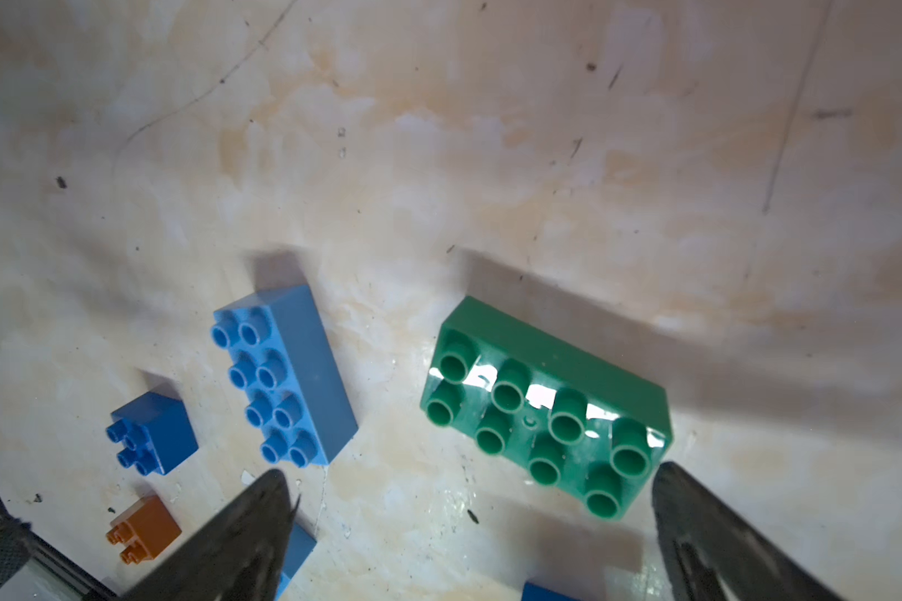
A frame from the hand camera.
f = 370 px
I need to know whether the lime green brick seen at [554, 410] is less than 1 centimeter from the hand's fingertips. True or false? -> false
